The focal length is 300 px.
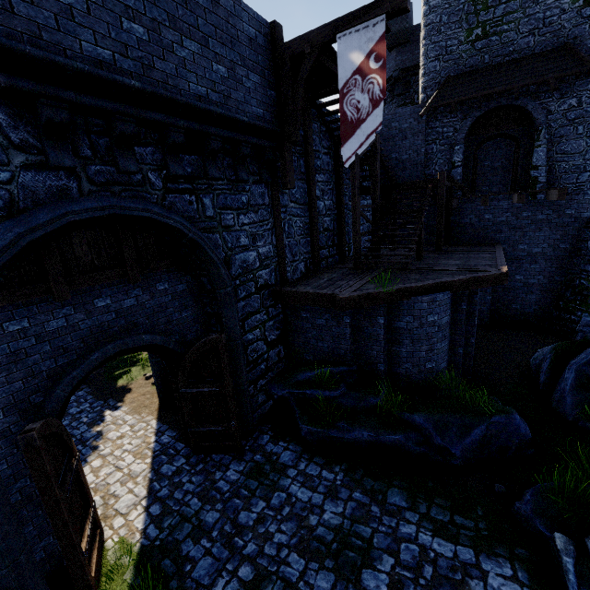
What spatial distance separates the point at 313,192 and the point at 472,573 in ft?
33.5

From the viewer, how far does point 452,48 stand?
1364cm

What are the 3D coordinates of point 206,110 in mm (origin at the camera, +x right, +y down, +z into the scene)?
(-1803, -3786, 6043)

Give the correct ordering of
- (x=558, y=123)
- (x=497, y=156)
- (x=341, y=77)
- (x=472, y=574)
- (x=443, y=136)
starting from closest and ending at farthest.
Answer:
(x=472, y=574), (x=341, y=77), (x=558, y=123), (x=443, y=136), (x=497, y=156)

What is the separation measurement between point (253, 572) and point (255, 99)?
997cm

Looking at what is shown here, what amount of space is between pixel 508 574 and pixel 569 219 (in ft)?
47.4

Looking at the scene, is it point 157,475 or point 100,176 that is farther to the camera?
point 157,475

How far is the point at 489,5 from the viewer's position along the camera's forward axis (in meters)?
12.6

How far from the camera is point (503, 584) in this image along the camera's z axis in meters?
4.32

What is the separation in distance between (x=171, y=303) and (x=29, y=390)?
308cm

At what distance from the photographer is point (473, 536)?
510 centimetres

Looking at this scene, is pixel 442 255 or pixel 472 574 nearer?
pixel 472 574

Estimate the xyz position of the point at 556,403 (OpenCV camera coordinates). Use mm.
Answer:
(7399, 3067, 8352)

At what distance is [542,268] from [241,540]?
1628 centimetres

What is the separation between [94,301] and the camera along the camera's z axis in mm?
5910

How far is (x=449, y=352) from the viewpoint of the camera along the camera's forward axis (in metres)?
9.64

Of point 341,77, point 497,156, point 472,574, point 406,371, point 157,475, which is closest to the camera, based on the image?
point 472,574

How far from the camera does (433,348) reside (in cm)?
873

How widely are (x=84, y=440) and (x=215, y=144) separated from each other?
9.57 m

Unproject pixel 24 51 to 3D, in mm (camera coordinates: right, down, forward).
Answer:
(-3359, -3027, 3662)

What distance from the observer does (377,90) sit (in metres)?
6.51

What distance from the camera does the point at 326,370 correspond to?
8578 millimetres

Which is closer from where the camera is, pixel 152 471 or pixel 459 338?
pixel 152 471
